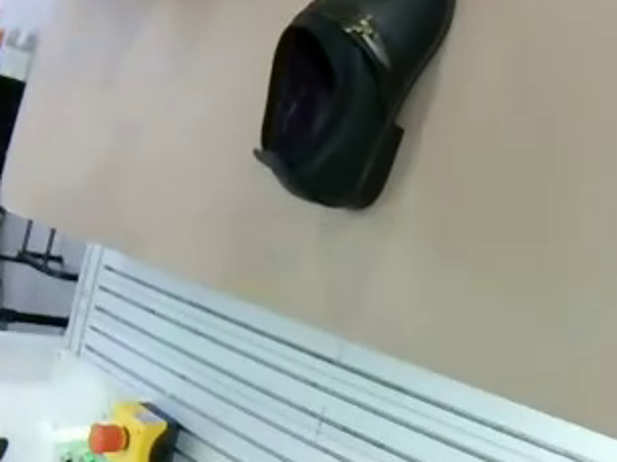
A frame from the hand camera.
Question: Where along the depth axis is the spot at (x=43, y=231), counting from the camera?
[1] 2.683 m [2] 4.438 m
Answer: [1]

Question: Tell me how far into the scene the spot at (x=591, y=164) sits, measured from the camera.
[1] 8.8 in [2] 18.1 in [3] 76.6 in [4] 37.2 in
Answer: [2]

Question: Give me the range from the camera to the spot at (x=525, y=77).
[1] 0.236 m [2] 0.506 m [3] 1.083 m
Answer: [2]

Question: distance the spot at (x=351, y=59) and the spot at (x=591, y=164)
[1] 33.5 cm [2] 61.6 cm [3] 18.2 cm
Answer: [3]

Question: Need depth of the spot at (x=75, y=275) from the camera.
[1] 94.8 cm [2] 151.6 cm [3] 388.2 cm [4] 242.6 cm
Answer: [4]

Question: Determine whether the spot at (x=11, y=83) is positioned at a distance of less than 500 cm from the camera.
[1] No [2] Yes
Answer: [2]

